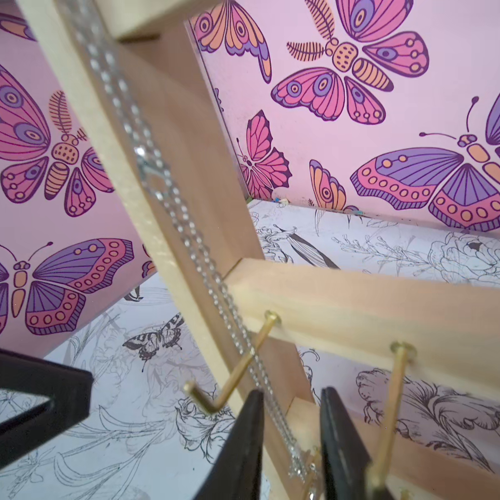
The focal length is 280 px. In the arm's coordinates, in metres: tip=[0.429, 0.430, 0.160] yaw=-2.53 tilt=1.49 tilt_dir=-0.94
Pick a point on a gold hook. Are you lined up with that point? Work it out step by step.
Gold hook: pixel (227, 391)
Going straight down, the gripper lands: below the picture
Error right in the picture: about -0.015 m
Error up in the picture: about -0.004 m
Picture right, in the arm's axes = (cos(yaw), sin(yaw)) = (cos(-2.53), sin(-2.53)) = (-0.819, -0.574)
Picture up, in the arm's axes = (-sin(yaw), cos(yaw)) = (0.574, -0.819)
Move = error right * picture right + error up * picture up = -0.015 * (-0.819, -0.574) + (-0.004) * (0.574, -0.819) = (0.010, 0.012) m
New position = tip + move = (0.429, 0.430) + (0.010, 0.012) = (0.439, 0.442) m
Length of the move = sqrt(0.010^2 + 0.012^2) = 0.016 m
Lined up (within 0.02 m)? 0.016 < 0.02, so yes
